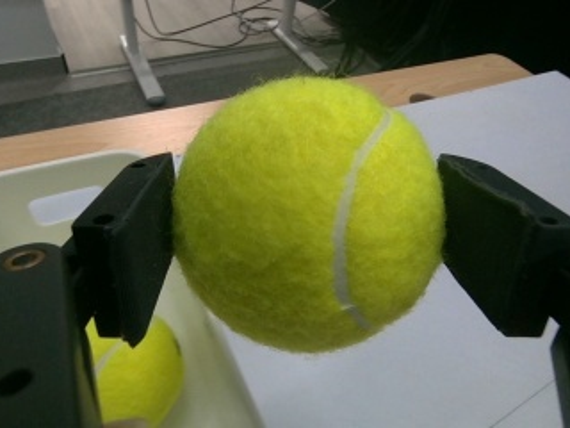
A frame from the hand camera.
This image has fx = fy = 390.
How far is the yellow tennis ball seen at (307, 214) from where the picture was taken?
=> 8.0 centimeters
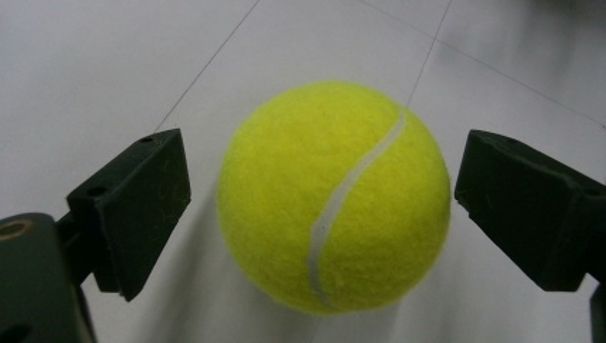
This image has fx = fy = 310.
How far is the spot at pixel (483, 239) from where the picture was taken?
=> 13.6 centimeters
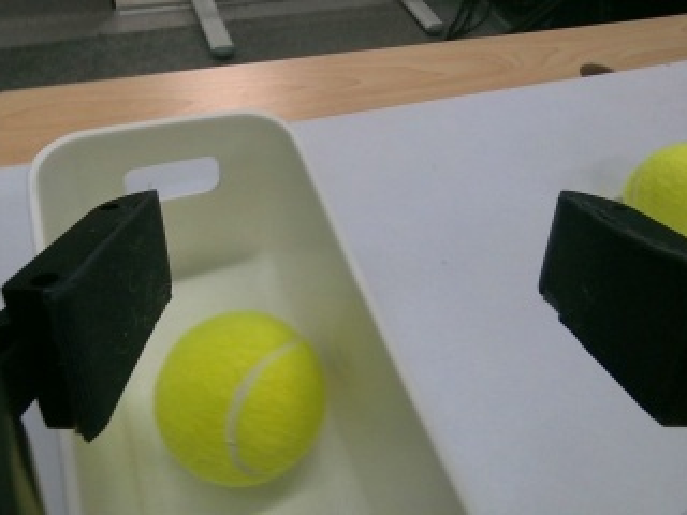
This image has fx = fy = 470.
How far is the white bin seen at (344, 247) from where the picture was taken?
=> 16.1 centimeters
